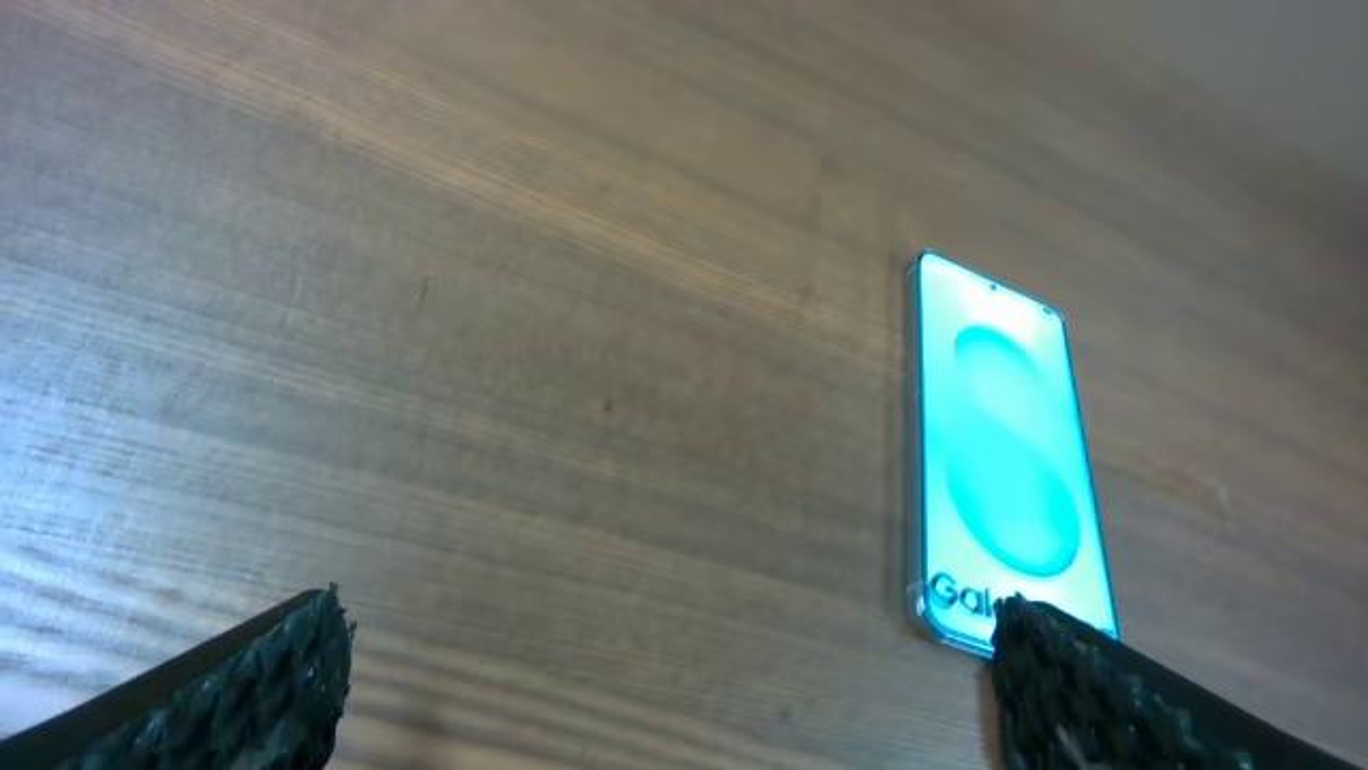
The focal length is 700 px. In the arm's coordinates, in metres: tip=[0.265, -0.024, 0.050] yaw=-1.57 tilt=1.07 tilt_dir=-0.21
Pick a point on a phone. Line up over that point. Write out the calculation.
Phone: at (1005, 525)
Going straight down, the gripper lands at: (568, 700)
Offset right in the image ≈ 0.126 m
Offset up in the image ≈ 0.056 m
Image right, in the arm's axes = (cos(yaw), sin(yaw)) = (cos(-1.57), sin(-1.57)) = (0.001, -1.000)
Image up, in the arm's axes = (-sin(yaw), cos(yaw)) = (1.000, 0.001)
Move = offset right × image right + offset up × image up = 0.126 × (0.001, -1.000) + 0.056 × (1.000, 0.001) = (0.056, -0.126) m
Target = tip + move = (0.265, -0.024) + (0.056, -0.126) = (0.321, -0.150) m
Distance to move = √(0.056² + (-0.126)²) = 0.138 m
Already lined up (within 0.02 m)? 0.138 ≥ 0.02, so no
